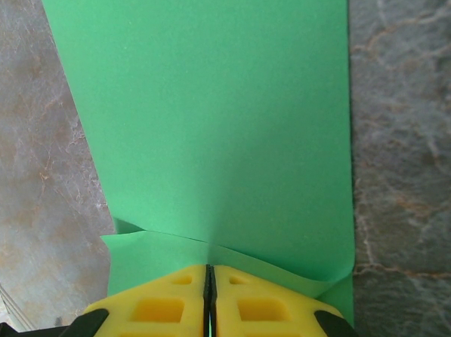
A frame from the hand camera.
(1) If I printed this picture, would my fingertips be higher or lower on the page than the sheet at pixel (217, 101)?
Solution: lower
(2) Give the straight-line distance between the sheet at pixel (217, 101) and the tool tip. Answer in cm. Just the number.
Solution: 5.6
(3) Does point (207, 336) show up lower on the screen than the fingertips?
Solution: yes
